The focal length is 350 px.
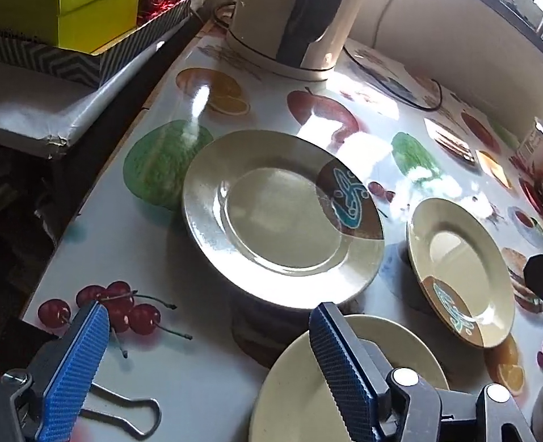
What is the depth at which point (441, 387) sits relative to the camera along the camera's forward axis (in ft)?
0.665

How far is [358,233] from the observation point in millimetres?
250

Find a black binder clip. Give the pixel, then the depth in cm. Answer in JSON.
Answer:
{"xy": [123, 415], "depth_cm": 14.5}

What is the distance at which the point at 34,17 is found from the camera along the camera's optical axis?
0.218 m

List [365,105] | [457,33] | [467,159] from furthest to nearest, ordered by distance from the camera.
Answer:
[457,33] → [467,159] → [365,105]

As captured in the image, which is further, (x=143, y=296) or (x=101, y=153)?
(x=101, y=153)

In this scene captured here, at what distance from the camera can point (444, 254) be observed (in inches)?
11.19

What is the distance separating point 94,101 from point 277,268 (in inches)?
8.31

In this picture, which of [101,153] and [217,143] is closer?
[217,143]

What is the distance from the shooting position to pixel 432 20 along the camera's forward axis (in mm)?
534

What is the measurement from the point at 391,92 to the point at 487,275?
0.286 meters

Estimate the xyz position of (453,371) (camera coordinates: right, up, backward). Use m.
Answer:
(0.148, -0.115, -0.229)

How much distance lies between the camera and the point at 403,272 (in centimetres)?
26.5

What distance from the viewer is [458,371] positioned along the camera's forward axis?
0.230 metres

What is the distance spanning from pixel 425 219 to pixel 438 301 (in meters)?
0.082

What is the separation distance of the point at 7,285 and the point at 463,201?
0.916 meters

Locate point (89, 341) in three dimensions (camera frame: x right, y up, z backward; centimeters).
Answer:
(-5.2, -3.6, -8.9)

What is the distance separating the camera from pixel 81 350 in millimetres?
82
